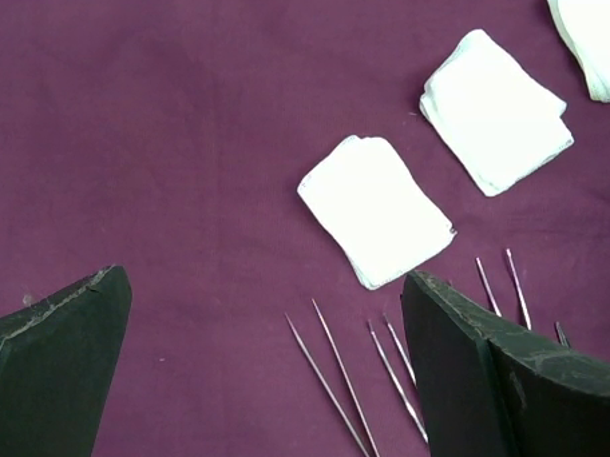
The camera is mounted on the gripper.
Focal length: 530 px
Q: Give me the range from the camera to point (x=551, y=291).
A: 28.2 centimeters.
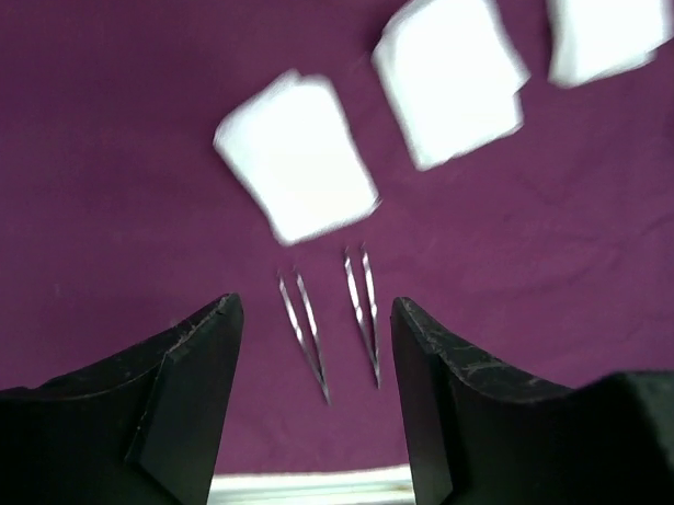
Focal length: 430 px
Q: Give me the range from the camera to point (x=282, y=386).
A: 25.6 centimeters.
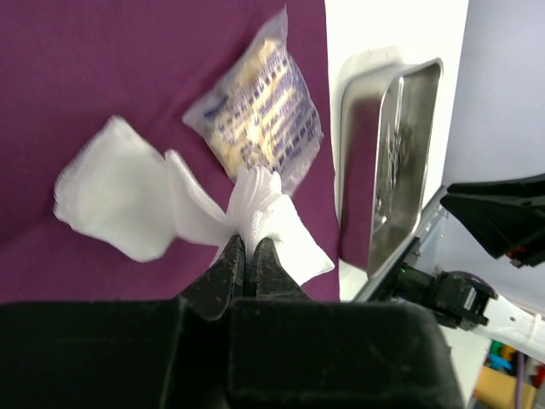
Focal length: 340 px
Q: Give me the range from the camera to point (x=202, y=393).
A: 5.9 centimeters.
